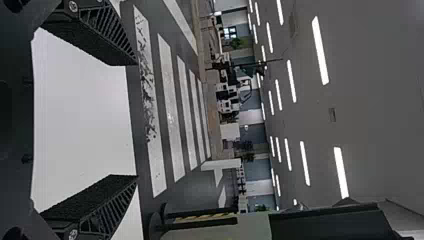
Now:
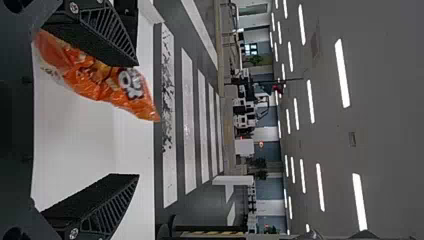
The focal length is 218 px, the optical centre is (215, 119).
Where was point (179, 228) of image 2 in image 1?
[171, 215]
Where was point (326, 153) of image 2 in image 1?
[309, 130]
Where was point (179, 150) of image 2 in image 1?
[164, 139]
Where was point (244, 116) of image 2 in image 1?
[228, 101]
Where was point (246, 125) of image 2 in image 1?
[230, 109]
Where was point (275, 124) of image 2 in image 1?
[259, 107]
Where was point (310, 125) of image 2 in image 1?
[292, 105]
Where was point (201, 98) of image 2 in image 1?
[183, 85]
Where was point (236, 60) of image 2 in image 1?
[216, 44]
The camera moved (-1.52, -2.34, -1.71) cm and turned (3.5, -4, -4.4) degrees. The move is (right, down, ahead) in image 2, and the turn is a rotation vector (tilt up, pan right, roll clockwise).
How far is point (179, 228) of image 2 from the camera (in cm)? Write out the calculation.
Match in image 1: (171, 215)
Lens distortion: small
Without the rotation = (171, 215) rotated by (-3.5, 4, 4.4) degrees = (178, 227)
Shift in x = 178 - 179 = -1 px, too small to triangulate
Depth ≈ 257.8 cm
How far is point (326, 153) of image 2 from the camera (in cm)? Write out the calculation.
Match in image 1: (309, 130)
Lens distortion: small
Without the rotation = (309, 130) rotated by (-3.5, 4, 4.4) degrees = (327, 152)
Shift in x = 327 - 326 = 1 px, too small to triangulate
Depth ≈ 520.8 cm
